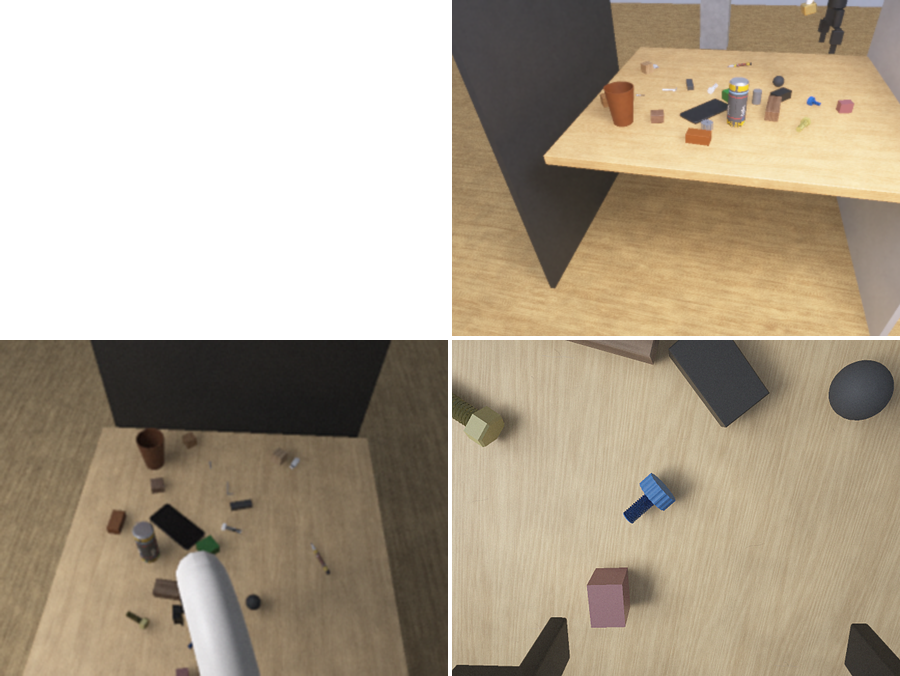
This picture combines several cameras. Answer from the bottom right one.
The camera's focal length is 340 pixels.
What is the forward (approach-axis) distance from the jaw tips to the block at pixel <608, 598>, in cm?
14.0 cm.

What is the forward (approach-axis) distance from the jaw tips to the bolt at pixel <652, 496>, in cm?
14.3 cm.

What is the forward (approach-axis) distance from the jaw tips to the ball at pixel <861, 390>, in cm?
13.6 cm.

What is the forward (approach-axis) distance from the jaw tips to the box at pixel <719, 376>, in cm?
14.4 cm.

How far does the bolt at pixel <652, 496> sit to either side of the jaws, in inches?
1.1 in to the left.

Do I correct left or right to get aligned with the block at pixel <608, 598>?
Left.

